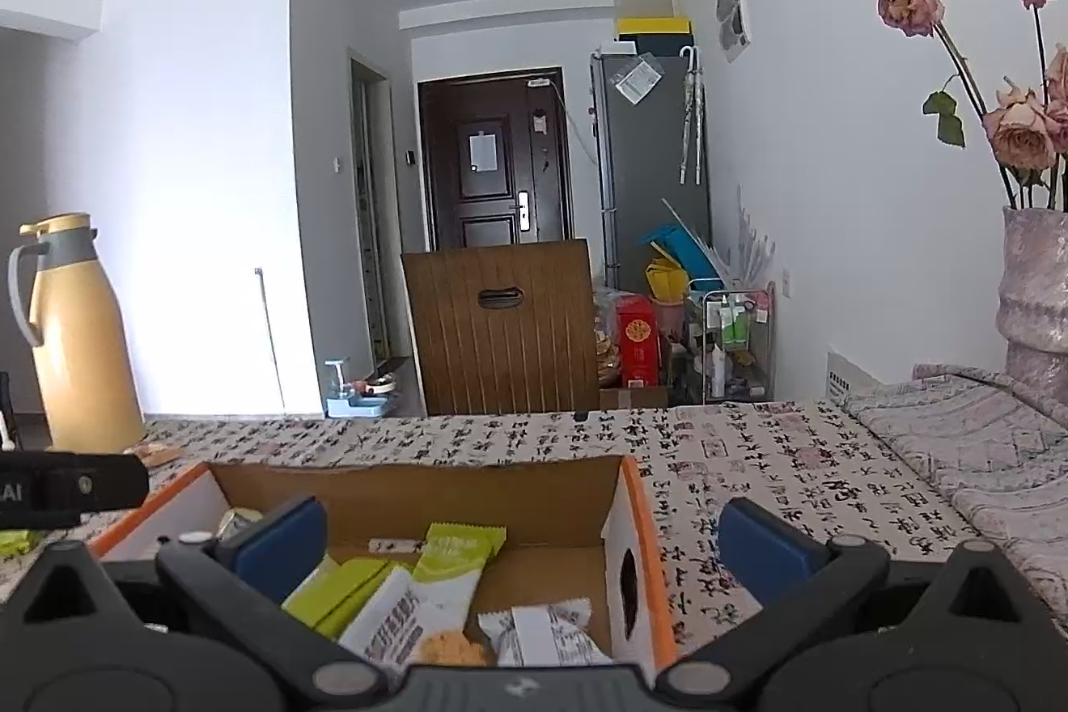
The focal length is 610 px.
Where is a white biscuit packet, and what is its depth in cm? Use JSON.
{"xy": [529, 636], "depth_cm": 27.6}
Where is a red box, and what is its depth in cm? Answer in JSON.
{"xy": [637, 321], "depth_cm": 192.2}
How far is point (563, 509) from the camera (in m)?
0.41
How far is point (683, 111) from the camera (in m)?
2.79
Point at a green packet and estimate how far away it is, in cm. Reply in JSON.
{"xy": [457, 552], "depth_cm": 37.8}
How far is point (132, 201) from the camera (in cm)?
268.9
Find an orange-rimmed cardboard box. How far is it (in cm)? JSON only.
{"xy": [578, 519], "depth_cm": 40.6}
